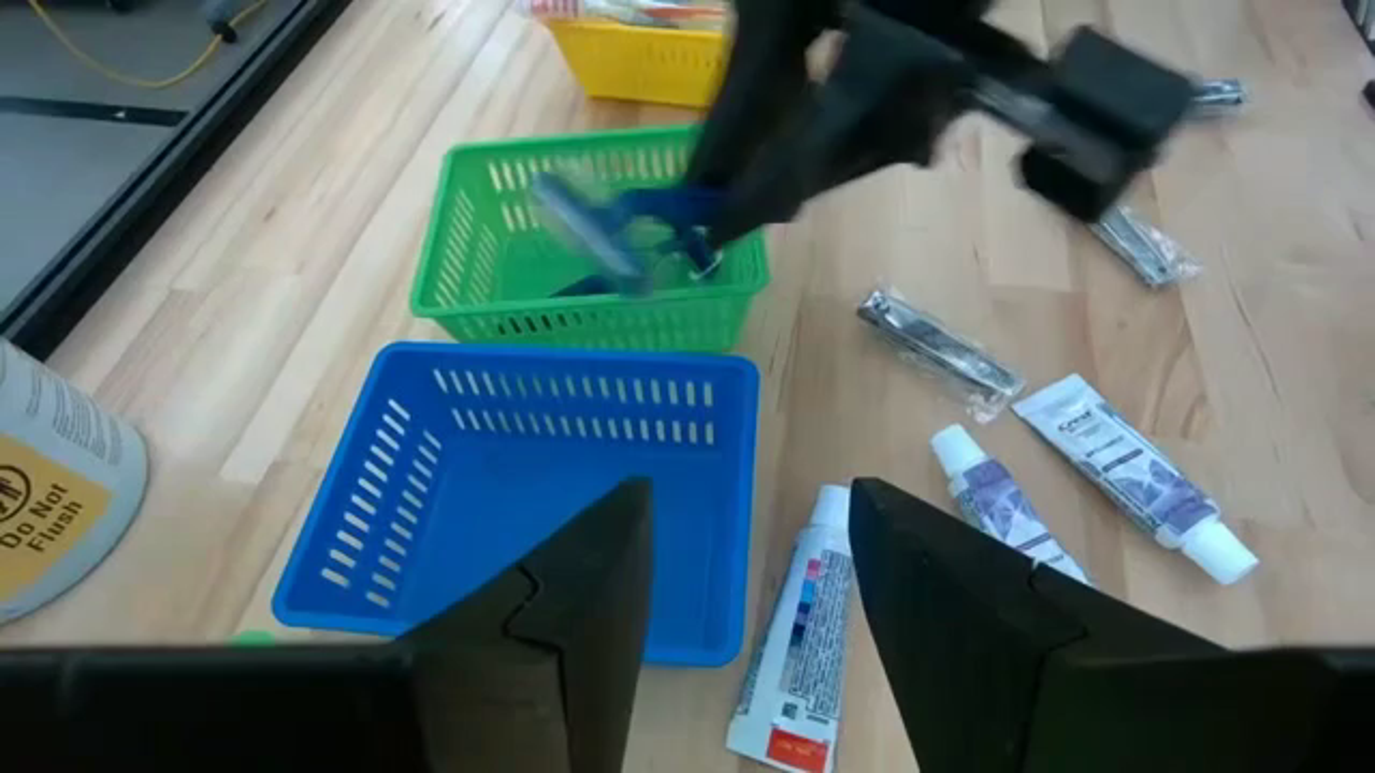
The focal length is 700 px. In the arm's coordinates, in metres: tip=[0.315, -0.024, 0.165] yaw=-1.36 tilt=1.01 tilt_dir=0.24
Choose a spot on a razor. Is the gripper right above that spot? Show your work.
Razor: at (626, 222)
Going straight down, the gripper lands at: (743, 741)
Gap right in the image ~ -0.029 m
Gap up in the image ~ 0.091 m
Image right, in the arm's axes = (cos(yaw), sin(yaw)) = (cos(-1.36), sin(-1.36)) = (0.209, -0.978)
Image up, in the arm's axes = (-sin(yaw), cos(yaw)) = (0.978, 0.209)
Move = gap right * image right + gap up * image up = -0.029 * (0.209, -0.978) + 0.091 * (0.978, 0.209) = (0.083, 0.047) m
Goal = tip + move = (0.315, -0.024) + (0.083, 0.047) = (0.398, 0.023) m
Distance to move = sqrt(0.083**2 + 0.047**2) = 0.095 m
Lined up (within 0.02 m)? 0.095 >= 0.02, so no
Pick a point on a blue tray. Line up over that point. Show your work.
Blue tray: at (430, 535)
Going straight down, the gripper lands at: (743, 741)
Gap right in the image ~ -0.128 m
Gap up in the image ~ 0.079 m
Image right, in the arm's axes = (cos(yaw), sin(yaw)) = (cos(-1.36), sin(-1.36)) = (0.209, -0.978)
Image up, in the arm's axes = (-sin(yaw), cos(yaw)) = (0.978, 0.209)
Move = gap right * image right + gap up * image up = -0.128 * (0.209, -0.978) + 0.079 * (0.978, 0.209) = (0.051, 0.142) m
Goal = tip + move = (0.315, -0.024) + (0.051, 0.142) = (0.366, 0.118) m
Distance to move = sqrt(0.051**2 + 0.142**2) = 0.151 m
Lined up to begin with (within 0.02 m)? 0.151 >= 0.02, so no
